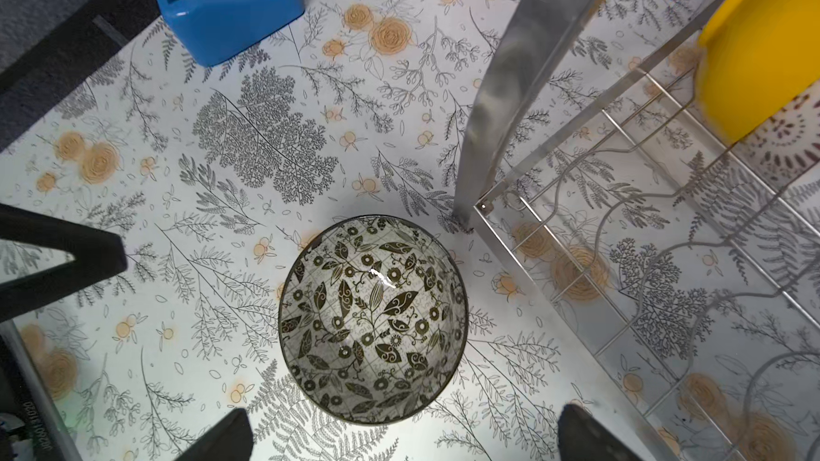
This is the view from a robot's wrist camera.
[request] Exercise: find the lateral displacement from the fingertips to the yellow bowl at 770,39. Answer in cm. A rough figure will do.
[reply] 18 centimetres to the right
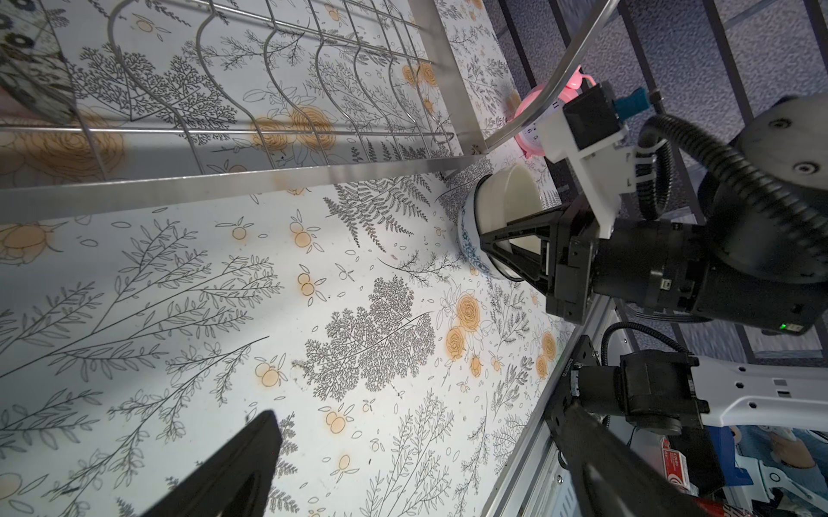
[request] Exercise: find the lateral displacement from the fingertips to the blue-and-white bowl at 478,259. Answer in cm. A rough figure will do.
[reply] 6 centimetres to the right
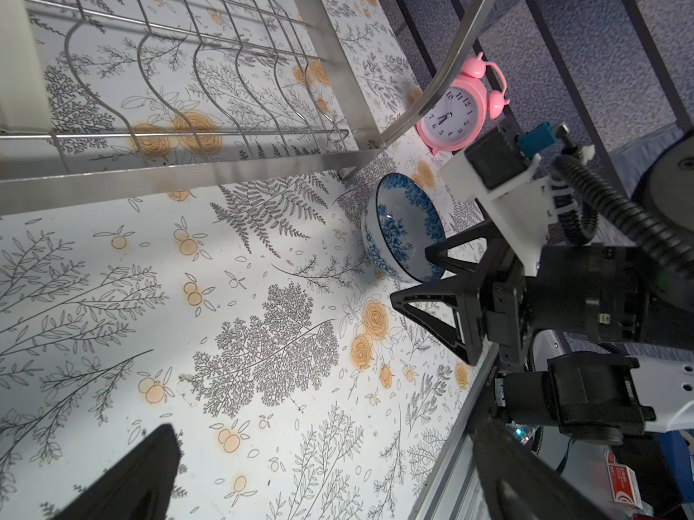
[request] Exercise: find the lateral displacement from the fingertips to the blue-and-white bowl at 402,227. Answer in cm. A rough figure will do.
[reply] 10 centimetres to the right
